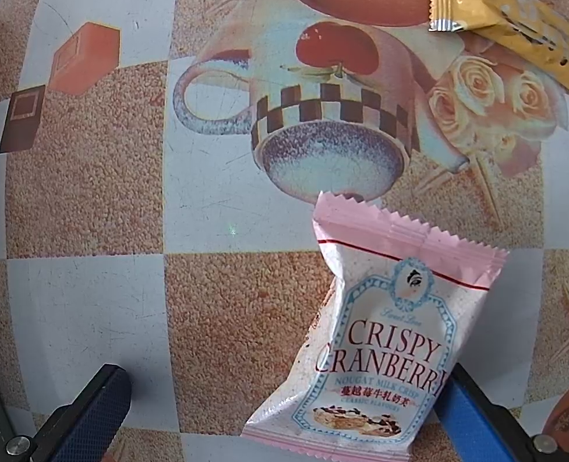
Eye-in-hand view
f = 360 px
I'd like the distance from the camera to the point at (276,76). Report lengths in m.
about 0.120 metres

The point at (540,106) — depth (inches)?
about 4.8 inches

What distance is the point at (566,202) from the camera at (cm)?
about 12.2 centimetres

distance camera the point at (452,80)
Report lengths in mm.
about 121 millimetres

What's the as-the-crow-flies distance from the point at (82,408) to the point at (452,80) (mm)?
about 169 millimetres

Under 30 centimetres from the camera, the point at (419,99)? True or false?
true

